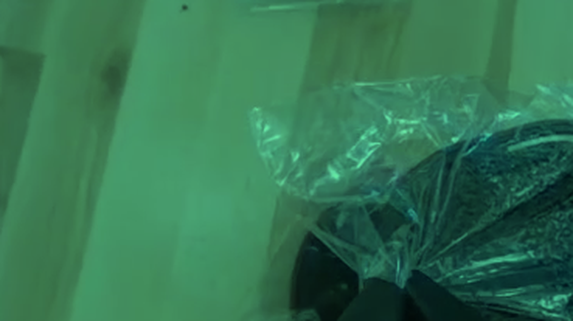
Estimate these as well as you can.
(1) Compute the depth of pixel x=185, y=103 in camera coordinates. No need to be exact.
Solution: ~0.27 m
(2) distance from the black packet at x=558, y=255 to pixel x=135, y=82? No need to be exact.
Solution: ~0.22 m
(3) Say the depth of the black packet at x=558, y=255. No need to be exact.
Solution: ~0.11 m
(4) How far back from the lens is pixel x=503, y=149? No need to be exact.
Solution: ~0.12 m
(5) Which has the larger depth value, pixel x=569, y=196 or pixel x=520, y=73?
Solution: Pixel x=520, y=73
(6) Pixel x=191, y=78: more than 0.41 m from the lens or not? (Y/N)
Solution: N
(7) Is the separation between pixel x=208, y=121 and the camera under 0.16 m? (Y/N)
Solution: N
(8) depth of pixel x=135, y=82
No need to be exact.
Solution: ~0.27 m
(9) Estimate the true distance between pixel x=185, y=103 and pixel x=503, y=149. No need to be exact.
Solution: ~0.18 m
